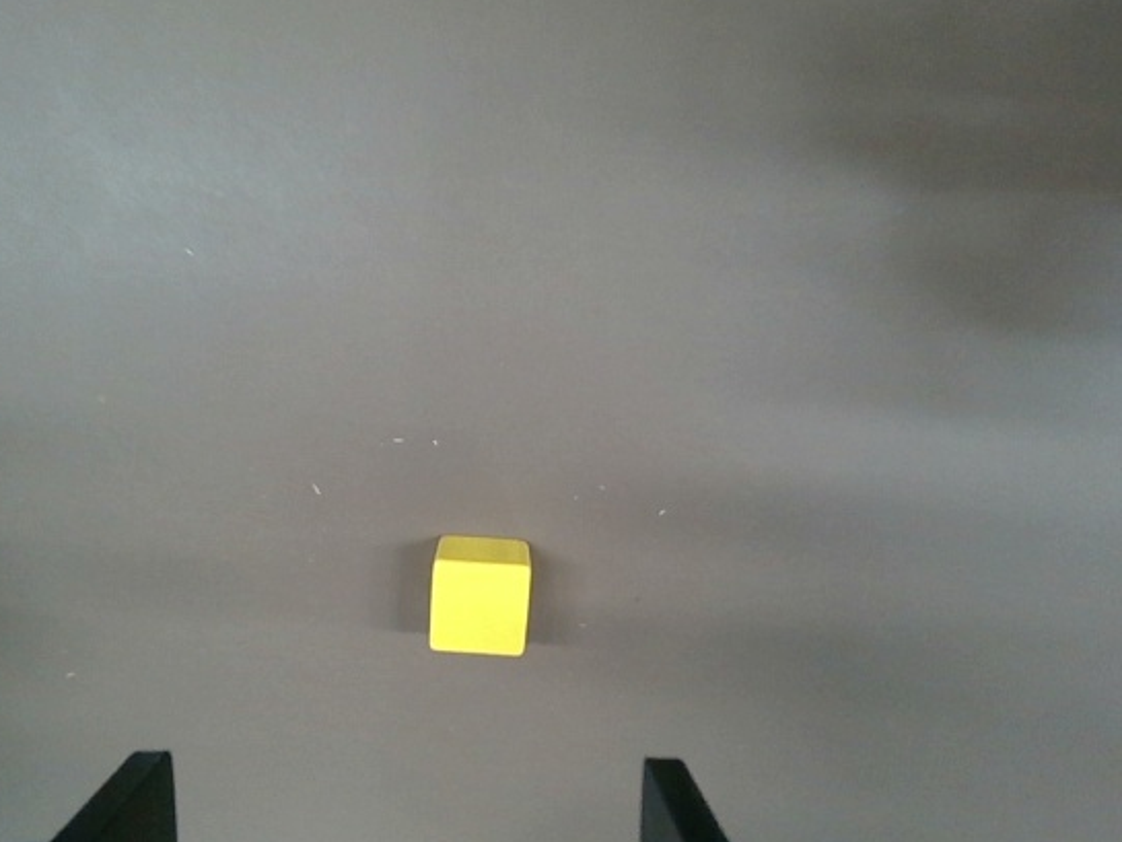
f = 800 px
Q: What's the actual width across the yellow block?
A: about 0.048 metres
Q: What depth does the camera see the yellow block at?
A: about 0.406 metres
